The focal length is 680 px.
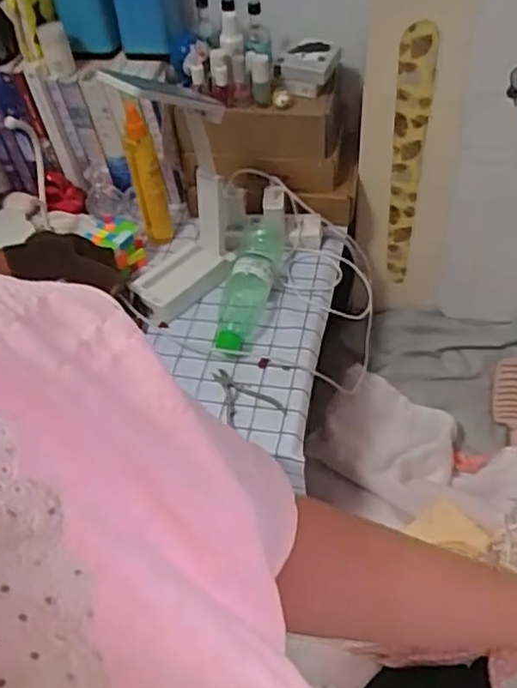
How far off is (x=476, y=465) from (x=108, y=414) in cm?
86.6

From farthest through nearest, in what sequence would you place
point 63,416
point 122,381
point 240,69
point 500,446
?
point 500,446
point 240,69
point 122,381
point 63,416

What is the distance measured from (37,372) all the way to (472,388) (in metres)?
0.976

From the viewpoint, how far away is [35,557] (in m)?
0.180

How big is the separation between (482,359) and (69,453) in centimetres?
99.1

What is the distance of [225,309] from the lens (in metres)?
0.919

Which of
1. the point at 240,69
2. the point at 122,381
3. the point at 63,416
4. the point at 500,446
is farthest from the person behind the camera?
the point at 500,446

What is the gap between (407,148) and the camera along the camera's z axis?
98.1 centimetres

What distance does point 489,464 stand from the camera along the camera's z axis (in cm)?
100.2

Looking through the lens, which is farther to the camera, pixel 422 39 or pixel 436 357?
pixel 436 357

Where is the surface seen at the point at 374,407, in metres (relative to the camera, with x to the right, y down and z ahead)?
(0.184, 0.102, 1.071)

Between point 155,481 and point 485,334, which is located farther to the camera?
point 485,334

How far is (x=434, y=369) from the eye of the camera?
3.687ft

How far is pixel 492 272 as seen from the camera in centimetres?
130.1

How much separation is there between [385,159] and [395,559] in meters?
1.043

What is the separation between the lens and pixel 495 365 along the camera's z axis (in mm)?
1113

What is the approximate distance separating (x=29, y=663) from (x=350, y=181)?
2.998 feet

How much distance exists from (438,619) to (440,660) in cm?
49.7

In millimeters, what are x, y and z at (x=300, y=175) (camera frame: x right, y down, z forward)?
(60, -242, 986)

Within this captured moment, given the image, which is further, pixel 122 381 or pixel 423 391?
pixel 423 391

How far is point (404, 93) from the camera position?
0.979 meters

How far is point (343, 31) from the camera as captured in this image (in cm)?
93.8

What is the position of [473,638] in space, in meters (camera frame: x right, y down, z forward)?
(0.127, 0.174, 0.392)
